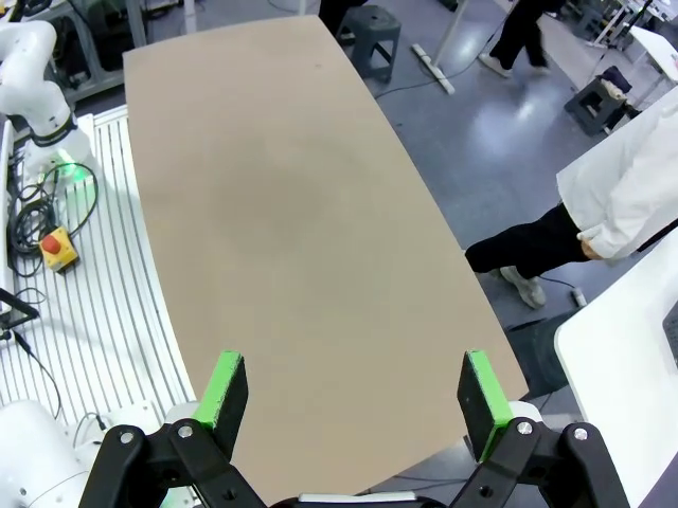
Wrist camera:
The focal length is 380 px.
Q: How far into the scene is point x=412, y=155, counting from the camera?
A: approximately 2032 millimetres
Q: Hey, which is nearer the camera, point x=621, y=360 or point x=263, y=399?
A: point x=263, y=399
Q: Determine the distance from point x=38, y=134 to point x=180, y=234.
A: approximately 489 millimetres
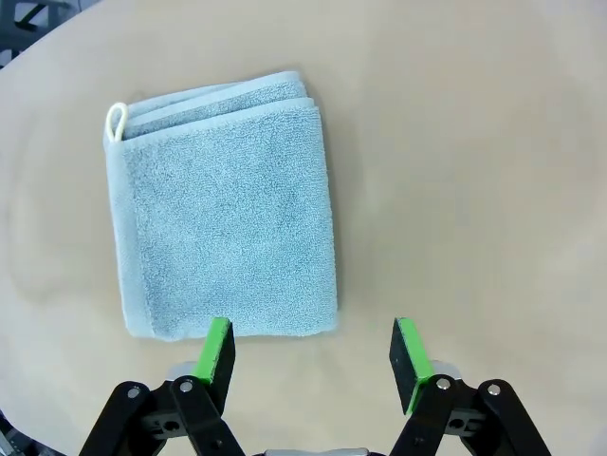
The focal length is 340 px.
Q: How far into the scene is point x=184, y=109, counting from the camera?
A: approximately 238 millimetres
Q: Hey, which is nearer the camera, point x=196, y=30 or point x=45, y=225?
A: point x=196, y=30
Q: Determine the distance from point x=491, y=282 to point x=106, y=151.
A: approximately 329 millimetres
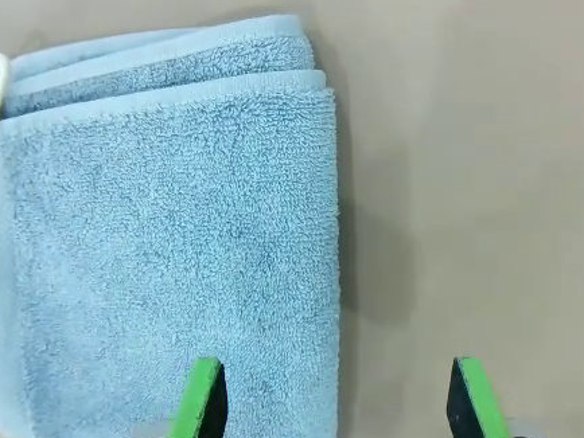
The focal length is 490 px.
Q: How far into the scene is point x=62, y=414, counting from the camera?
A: approximately 201 millimetres
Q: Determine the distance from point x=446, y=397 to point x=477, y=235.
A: approximately 67 millimetres
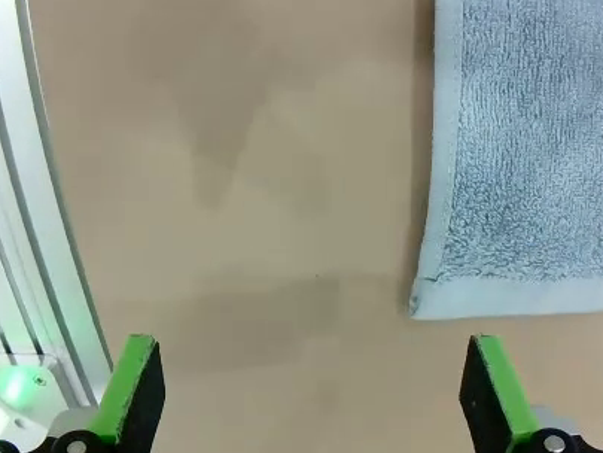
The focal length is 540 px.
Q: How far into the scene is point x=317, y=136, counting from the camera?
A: approximately 162 millimetres
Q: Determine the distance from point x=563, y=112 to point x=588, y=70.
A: approximately 16 millimetres
